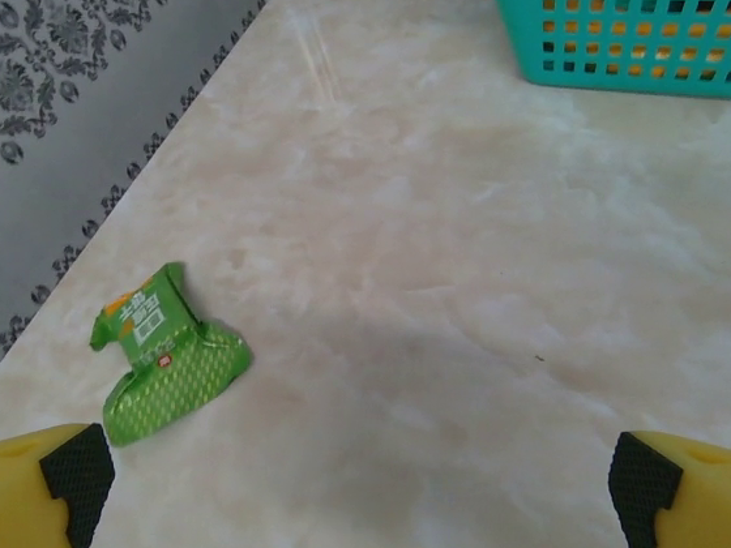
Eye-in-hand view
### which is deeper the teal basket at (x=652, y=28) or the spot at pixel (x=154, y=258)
the spot at pixel (x=154, y=258)

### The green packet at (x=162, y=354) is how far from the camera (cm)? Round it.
23 centimeters

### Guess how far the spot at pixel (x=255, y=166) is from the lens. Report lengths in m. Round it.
0.32 meters

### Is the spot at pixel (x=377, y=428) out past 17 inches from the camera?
nope

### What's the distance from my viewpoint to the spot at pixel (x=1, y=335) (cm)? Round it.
32 centimeters

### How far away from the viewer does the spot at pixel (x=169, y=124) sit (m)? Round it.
0.43 meters

